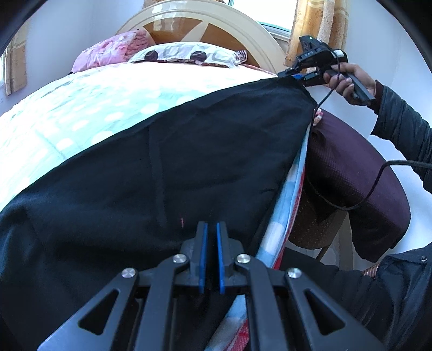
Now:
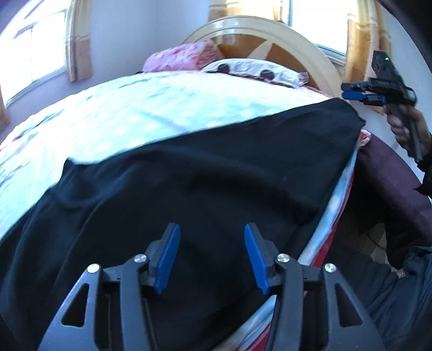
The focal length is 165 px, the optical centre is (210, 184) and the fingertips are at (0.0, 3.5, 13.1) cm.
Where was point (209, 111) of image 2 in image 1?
[106, 115]
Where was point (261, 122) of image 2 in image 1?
[160, 121]
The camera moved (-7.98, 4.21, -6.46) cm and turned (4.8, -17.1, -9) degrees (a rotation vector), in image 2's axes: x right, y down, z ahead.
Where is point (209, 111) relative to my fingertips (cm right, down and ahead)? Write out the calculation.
In image 1: (106, 115)
Lens distortion: too large to triangulate
Depth ≈ 32.3 cm
Right of the camera ≈ -0.1 cm
Down from the camera ≈ -15.4 cm
From the fingertips = (right, down, depth) - fingertips = (-0.1, -15.4, 32.3) - (0.0, 3.5, 13.1) = (-0.1, -18.9, 19.2) cm
If I closed now, would that point be between the fingertips? no
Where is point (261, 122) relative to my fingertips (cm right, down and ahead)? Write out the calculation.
In image 1: (160, 121)
Lens distortion: too large to triangulate
Depth ≈ 25.3 cm
Right of the camera ≈ 8.6 cm
Down from the camera ≈ -10.3 cm
From the fingertips = (right, down, depth) - fingertips = (8.6, -10.3, 25.3) - (0.0, 3.5, 13.1) = (8.6, -13.8, 12.2) cm
If I closed now, would that point be between the fingertips? no
